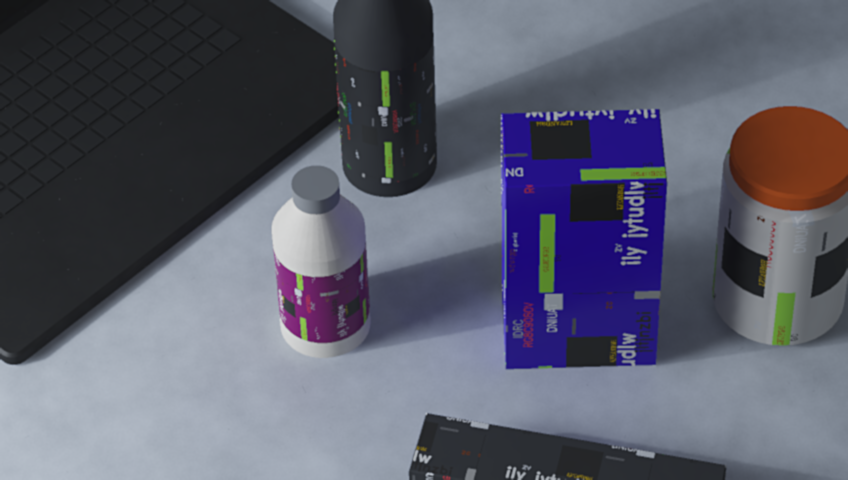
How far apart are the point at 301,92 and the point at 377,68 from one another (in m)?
0.155

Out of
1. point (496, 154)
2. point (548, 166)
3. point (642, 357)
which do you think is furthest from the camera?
point (496, 154)

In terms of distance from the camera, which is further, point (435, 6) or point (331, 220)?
point (435, 6)

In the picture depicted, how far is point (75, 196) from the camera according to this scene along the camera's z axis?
1936 mm

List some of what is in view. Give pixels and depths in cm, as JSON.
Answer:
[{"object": "jar", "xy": [783, 226], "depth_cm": 175.8}]

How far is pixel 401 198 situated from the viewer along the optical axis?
1944 millimetres

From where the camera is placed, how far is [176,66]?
79.33 inches

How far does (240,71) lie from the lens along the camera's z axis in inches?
79.20

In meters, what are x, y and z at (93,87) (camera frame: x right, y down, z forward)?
(-0.233, -0.107, 2.003)

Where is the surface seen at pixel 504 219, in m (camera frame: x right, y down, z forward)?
(0.050, -0.013, 1.758)

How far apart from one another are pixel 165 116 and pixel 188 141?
30 millimetres

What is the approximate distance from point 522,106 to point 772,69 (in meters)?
0.181

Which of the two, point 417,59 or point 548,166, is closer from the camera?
point 548,166

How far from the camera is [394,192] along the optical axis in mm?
1942

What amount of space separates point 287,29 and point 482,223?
0.226 metres

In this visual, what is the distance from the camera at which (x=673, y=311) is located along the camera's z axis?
1873 millimetres

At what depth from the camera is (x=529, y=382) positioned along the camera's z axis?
6.023ft

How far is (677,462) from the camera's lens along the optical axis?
5.725 feet
